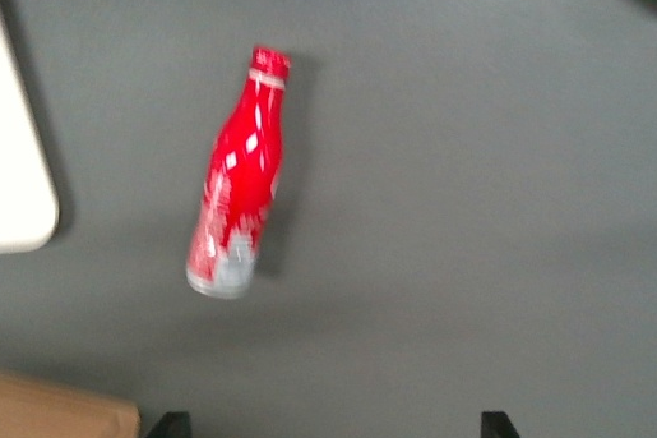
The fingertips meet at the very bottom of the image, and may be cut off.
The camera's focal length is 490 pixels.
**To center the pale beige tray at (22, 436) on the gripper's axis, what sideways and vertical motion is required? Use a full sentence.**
It's 27.5 centimeters left and 13.1 centimeters down in the gripper's frame.

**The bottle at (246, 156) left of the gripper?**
yes

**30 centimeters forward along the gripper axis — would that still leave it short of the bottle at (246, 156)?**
no

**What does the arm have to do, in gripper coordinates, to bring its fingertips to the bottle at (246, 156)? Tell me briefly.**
Go 7.3 centimeters left, 9.6 centimeters up and 20.9 centimeters forward.

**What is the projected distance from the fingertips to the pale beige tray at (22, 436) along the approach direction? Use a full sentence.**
In the pointing direction, the distance still to close between the jaws and the pale beige tray at (22, 436) is 23.5 centimeters.

